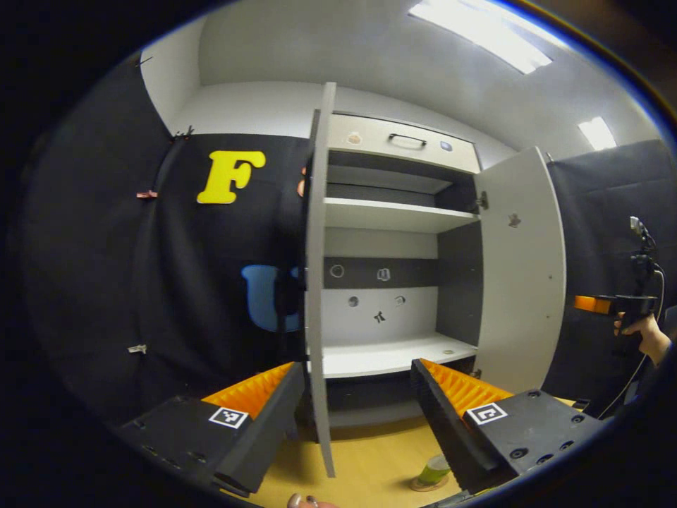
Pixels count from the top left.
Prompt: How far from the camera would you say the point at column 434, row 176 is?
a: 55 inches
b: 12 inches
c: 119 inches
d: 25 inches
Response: d

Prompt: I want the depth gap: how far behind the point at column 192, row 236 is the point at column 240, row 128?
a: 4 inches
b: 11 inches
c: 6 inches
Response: c

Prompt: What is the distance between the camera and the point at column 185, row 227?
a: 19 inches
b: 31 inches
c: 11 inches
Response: b

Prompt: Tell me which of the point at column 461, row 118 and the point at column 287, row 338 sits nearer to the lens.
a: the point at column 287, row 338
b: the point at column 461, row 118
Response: a

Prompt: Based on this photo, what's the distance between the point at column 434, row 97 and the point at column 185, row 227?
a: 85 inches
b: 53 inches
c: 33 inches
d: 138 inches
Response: a

